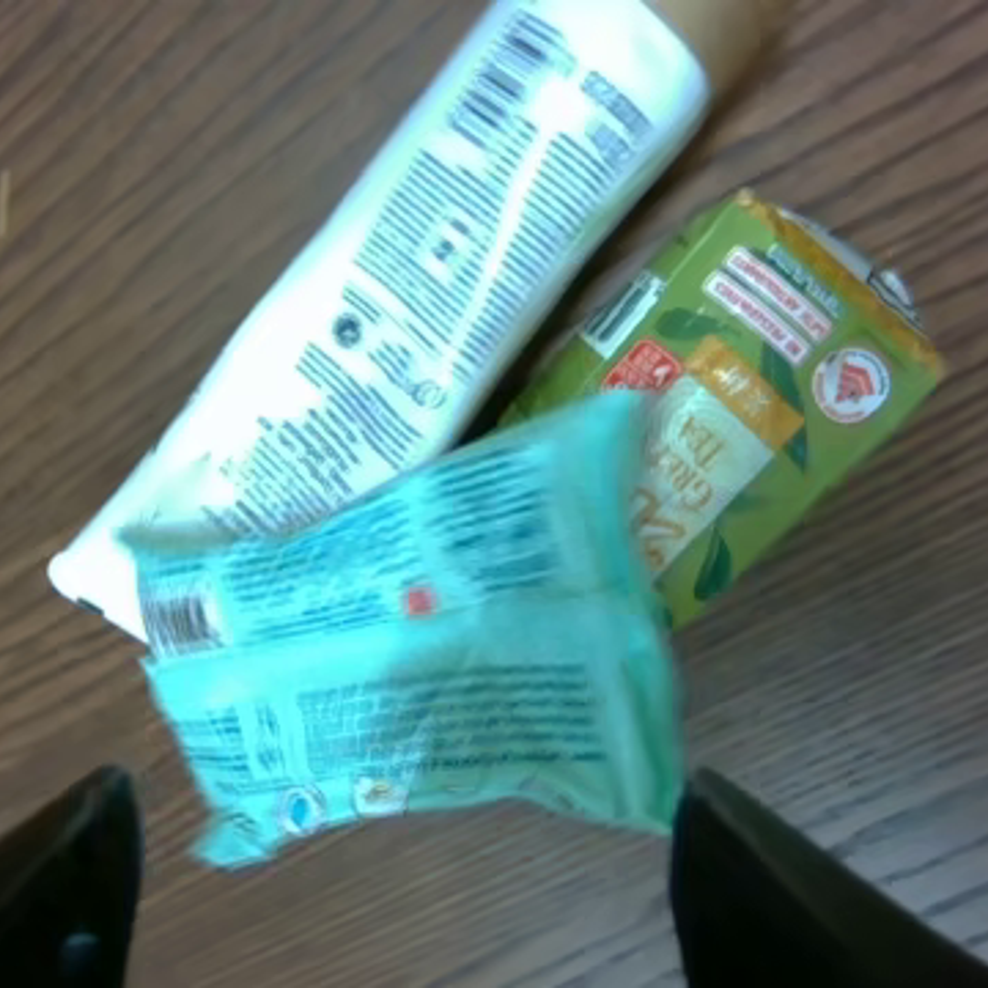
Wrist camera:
**Question:** The green-banded packet at column 758, row 327, left or right of the fingertips, and how much? Measure in millimeters.
**Answer:** 68 millimetres right

**Question:** How far ahead of your fingertips is the green-banded packet at column 758, row 327, counting only the way the gripper faces? Measure in millimeters.
**Answer:** approximately 96 millimetres

**Question:** How far is the teal packet at column 413, row 657 in front of your fingers, counting only the direction they point? Measure in millimeters.
**Answer:** approximately 76 millimetres

**Question:** Follow the gripper's pointing line: does it get within 20 millimetres of the teal packet at column 413, row 657?
**Answer:** nope

**Question:** If I'm the end effector, what's the offset to the tube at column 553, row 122 from my fingertips? Measure in millimeters.
**Answer:** 29 millimetres right; 64 millimetres up; 118 millimetres forward

**Question:** How far sideways must you move the gripper to be aligned with the barcode at column 624, row 311? Measure in millimeters.
**Answer:** 48 millimetres right

